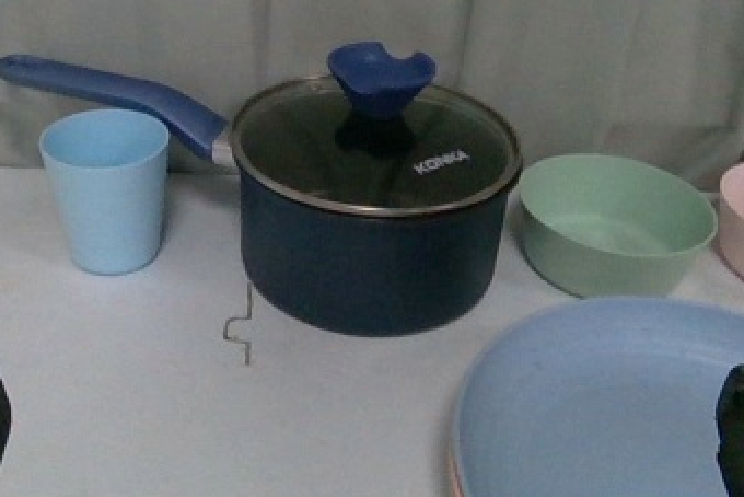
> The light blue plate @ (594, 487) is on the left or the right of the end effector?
right
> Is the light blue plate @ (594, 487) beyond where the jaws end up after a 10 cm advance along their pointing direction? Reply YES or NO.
YES
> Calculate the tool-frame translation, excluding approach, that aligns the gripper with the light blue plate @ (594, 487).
14.3 cm right, then 24.9 cm down
